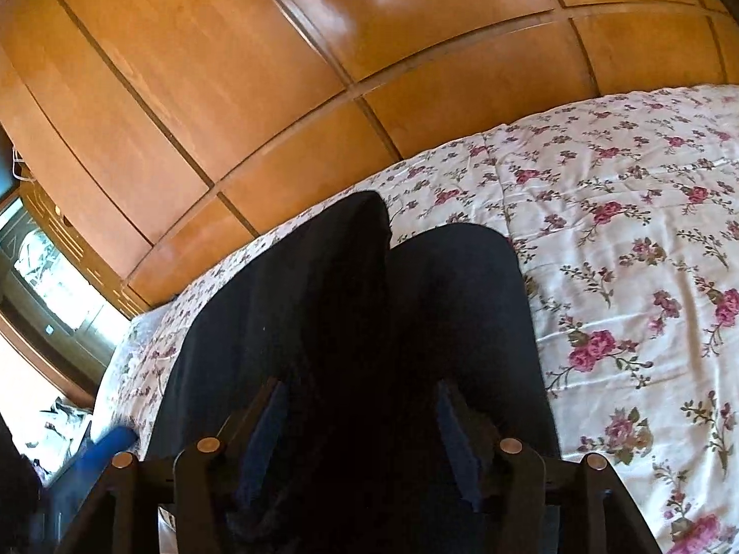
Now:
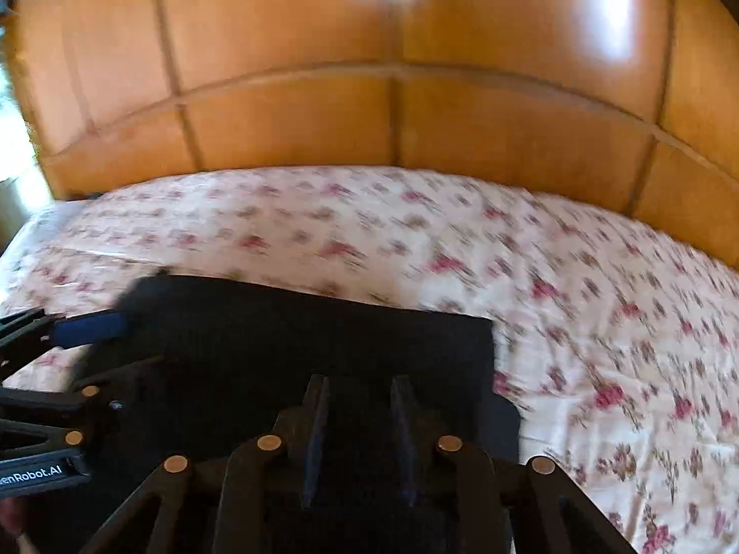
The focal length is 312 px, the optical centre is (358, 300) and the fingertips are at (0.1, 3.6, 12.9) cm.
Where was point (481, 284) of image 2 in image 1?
[475, 195]
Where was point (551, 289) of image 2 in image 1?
[532, 172]
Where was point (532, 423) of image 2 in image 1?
[541, 255]
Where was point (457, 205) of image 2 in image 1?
[447, 160]
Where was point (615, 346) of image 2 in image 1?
[602, 180]
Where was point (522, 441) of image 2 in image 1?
[538, 269]
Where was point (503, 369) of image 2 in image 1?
[506, 234]
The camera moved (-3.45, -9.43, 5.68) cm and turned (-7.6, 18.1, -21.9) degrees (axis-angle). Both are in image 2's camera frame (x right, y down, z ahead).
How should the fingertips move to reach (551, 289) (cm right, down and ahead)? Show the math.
Match in image 1: (532, 172)
Lens distortion: too large to triangulate
Estimated depth: about 22.8 cm
Right of the camera: about 16.4 cm
Down from the camera: about -0.9 cm
Offset = (right, down, depth) - fingertips = (16.4, -0.9, 22.8) - (0.1, 3.6, 12.9) = (16.3, -4.5, 9.9) cm
Between the fingers? no
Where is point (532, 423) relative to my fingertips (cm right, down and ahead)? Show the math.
Match in image 1: (541, 255)
Lens distortion: too large to triangulate
Estimated depth: about 15.8 cm
Right of the camera: about 10.7 cm
Down from the camera: about 7.5 cm
Offset = (right, down, depth) - fingertips = (10.7, 7.5, 15.8) - (0.1, 3.6, 12.9) = (10.6, 3.9, 2.9) cm
Between the fingers? no
